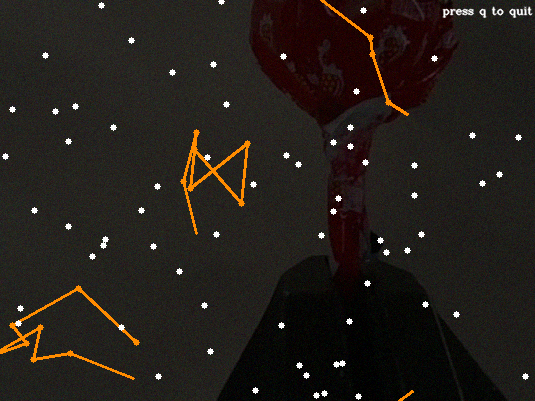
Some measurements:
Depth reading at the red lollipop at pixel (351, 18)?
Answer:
Around 3.7 in
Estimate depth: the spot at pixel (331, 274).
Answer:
Around 3.4 in
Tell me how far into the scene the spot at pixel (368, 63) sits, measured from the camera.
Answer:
Around 3.7 in
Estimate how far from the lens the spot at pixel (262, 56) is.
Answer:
Around 4.1 in
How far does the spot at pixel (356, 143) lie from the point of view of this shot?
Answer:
Around 3.8 in
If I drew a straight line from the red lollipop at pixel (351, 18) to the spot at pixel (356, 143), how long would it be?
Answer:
Around 0.8 in
